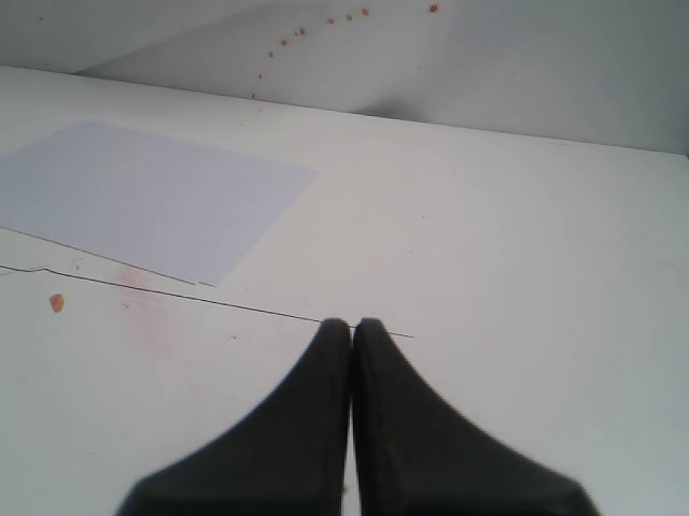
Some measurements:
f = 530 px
### closer to camera: the paper at pixel (x=141, y=194) or point (x=81, y=347)?
Point (x=81, y=347)

### From the camera's point of view, which is nearer: point (x=451, y=36) or point (x=290, y=277)?
Point (x=290, y=277)

### Would point (x=252, y=118) be more than 40 inches from the camera in this shot? Answer yes or no.
No

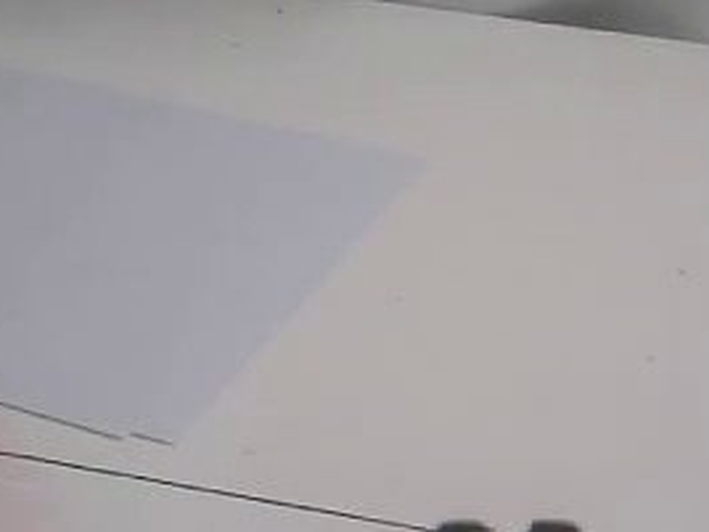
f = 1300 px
### closer to camera: point (x=279, y=393) or point (x=646, y=27)?
Point (x=279, y=393)

### Would point (x=501, y=308) be more than 11 inches from the camera in this shot? Answer yes or no.
Yes

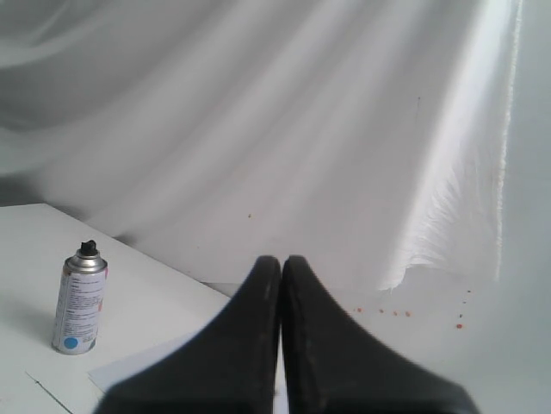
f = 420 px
### Would the spray can at pixel (x=78, y=303) be more than 50 inches from the camera in this shot? Answer yes or no.
No

